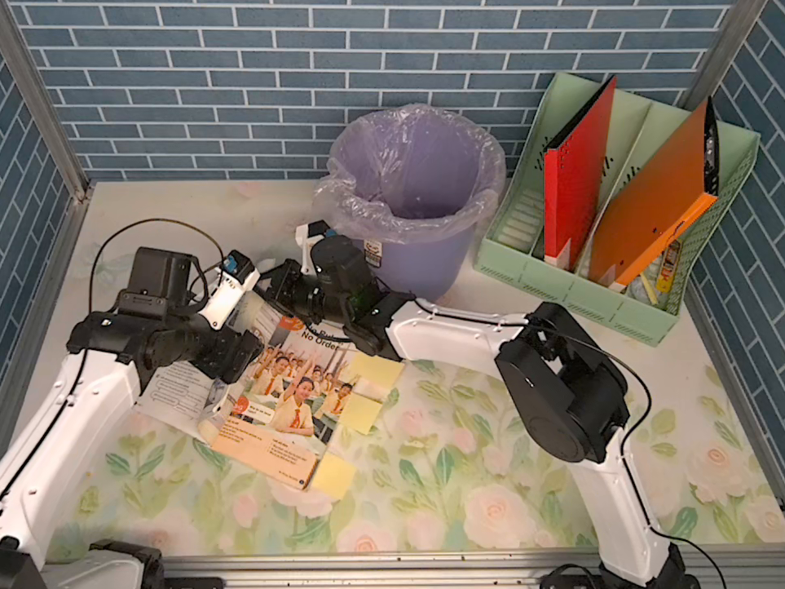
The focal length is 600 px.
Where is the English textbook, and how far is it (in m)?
(279, 417), 0.901 m
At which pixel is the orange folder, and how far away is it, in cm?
(666, 194), 80.4 cm
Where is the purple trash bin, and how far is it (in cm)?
(409, 183), 104.1 cm
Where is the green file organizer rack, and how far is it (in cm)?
(607, 204), 114.7 cm
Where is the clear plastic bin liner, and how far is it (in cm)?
(400, 174), 102.3 cm
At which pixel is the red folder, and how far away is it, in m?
(576, 170), 0.888 m
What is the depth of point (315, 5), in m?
0.971
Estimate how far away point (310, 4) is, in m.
0.969
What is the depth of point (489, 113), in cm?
113.7
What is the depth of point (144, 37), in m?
1.013
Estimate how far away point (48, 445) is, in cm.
46.7
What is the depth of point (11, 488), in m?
0.438
